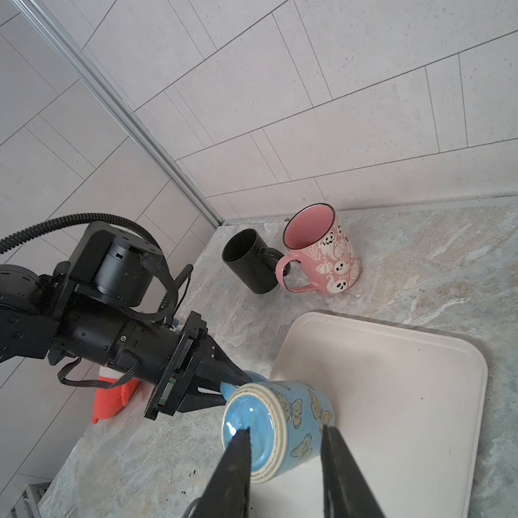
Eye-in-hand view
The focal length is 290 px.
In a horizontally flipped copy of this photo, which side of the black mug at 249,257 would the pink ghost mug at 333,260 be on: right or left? left
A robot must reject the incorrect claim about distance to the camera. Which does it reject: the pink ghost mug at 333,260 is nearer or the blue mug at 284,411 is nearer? the pink ghost mug is nearer
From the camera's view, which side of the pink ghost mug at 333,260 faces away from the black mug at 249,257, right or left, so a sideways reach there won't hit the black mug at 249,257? right
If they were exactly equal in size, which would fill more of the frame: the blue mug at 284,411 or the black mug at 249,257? the blue mug
